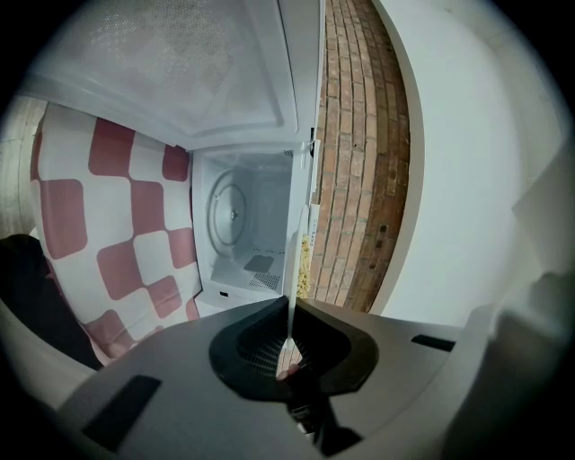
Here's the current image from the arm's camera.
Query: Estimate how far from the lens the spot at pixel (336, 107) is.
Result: Roughly 46.9 centimeters from the viewpoint.
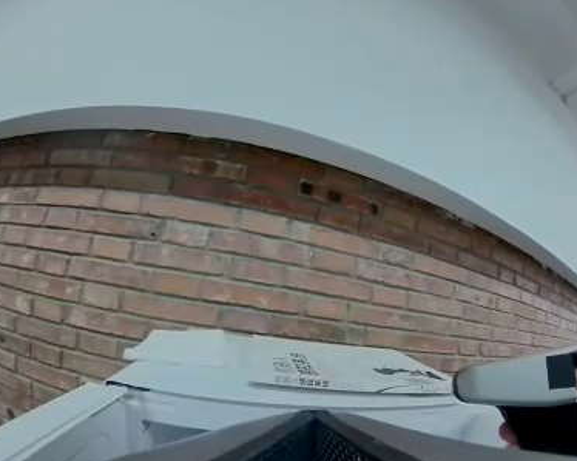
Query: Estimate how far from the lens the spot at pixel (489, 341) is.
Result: Roughly 59.7 centimeters from the viewpoint.
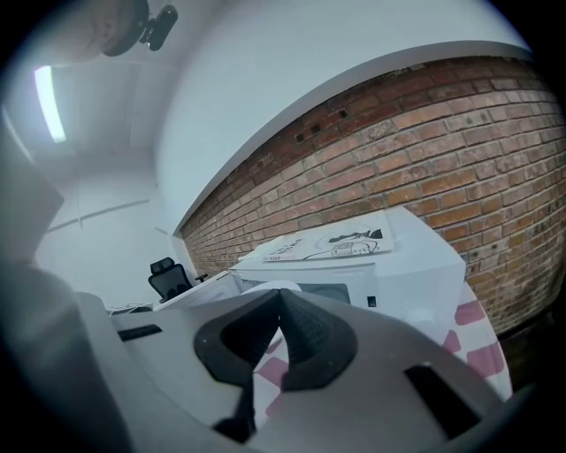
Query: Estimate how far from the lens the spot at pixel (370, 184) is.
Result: Roughly 41.4 centimeters from the viewpoint.
